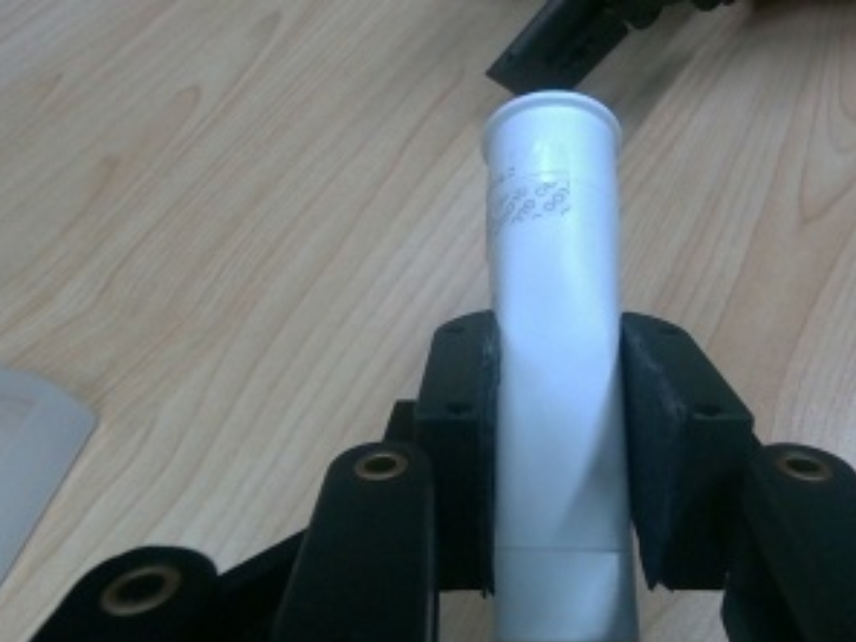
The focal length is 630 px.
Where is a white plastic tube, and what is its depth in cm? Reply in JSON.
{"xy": [562, 568], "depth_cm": 8.5}
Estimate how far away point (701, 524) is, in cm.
7.7
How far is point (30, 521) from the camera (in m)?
0.155
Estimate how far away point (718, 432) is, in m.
0.074
